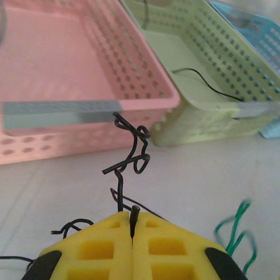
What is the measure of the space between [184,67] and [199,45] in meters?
0.07

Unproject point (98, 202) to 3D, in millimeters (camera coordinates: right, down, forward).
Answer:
(-38, 57, 207)

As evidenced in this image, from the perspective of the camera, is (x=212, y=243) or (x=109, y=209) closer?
(x=212, y=243)

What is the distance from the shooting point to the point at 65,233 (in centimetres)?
18.0

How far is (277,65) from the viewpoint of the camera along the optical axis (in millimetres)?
536

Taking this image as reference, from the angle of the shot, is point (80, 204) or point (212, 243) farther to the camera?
point (80, 204)

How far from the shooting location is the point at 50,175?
8.06 inches

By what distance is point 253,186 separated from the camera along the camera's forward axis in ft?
0.98

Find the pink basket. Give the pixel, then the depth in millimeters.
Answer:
[59,114], 145 millimeters

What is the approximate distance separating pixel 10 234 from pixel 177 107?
17.8cm

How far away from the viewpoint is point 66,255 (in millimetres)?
62

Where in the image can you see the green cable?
(235, 226)

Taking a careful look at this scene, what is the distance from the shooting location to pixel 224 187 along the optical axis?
0.918ft

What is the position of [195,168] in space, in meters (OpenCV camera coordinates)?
(0.066, 0.034, 0.280)

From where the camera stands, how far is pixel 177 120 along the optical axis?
0.767 feet

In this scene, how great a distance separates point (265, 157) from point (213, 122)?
5.95 inches

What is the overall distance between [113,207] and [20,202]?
0.08 m

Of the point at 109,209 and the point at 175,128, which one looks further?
the point at 175,128

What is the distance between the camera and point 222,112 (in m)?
0.23

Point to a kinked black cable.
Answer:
[132, 154]
